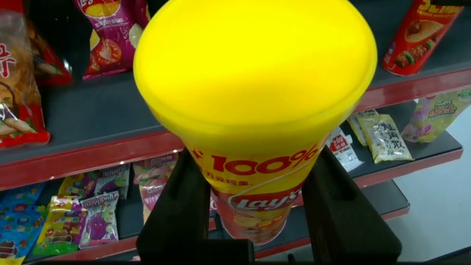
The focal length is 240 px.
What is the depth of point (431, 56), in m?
0.44
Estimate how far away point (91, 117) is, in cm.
38.0
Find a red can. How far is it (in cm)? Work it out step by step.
Location: (429, 18)
Edges: (402, 22), (435, 46)
Size in pixels = sqrt((435 - 402)^2 + (46 - 22)^2) = 41 px
Real size: about 6.6 cm
Distance from the camera = focal length * real size / size in pixels = 240 * 6.6 / 41 = 38.6 cm
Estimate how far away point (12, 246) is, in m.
0.63
